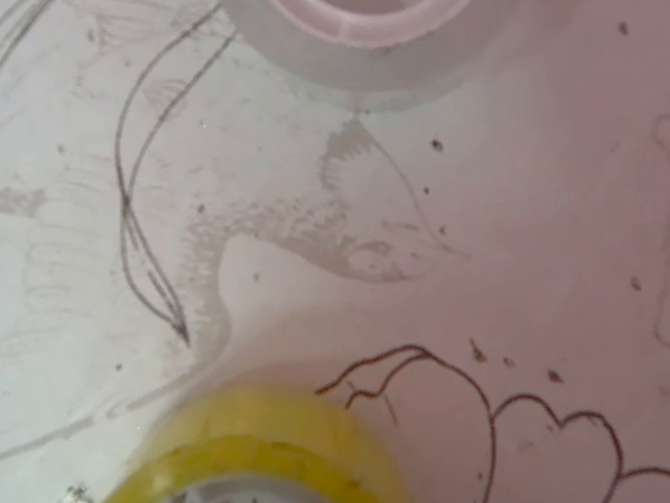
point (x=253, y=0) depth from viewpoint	0.11 meters
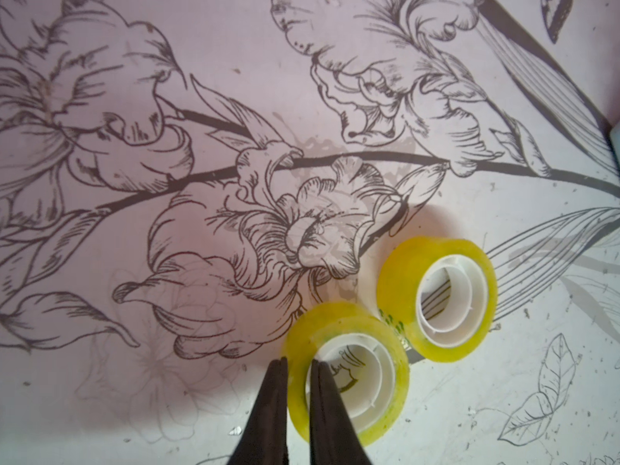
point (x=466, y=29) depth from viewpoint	0.12 meters
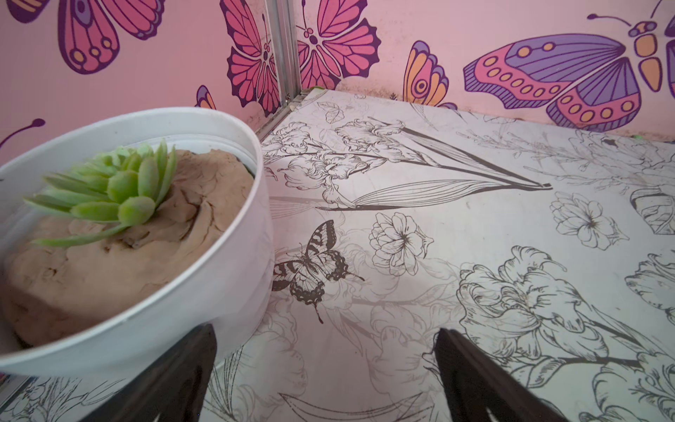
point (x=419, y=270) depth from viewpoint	0.20 meters
